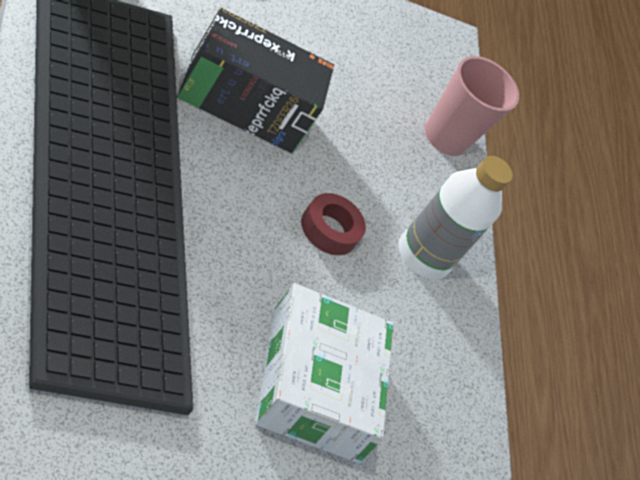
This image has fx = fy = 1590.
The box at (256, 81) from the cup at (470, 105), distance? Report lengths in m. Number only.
0.22

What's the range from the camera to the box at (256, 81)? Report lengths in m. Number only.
1.43

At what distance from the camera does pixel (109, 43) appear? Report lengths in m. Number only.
1.44

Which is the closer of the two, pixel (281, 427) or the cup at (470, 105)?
pixel (281, 427)

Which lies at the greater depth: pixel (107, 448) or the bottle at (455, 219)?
bottle at (455, 219)

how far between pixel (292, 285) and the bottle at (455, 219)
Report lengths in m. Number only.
0.17

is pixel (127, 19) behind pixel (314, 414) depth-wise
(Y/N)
Y

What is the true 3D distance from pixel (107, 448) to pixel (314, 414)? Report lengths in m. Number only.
0.17

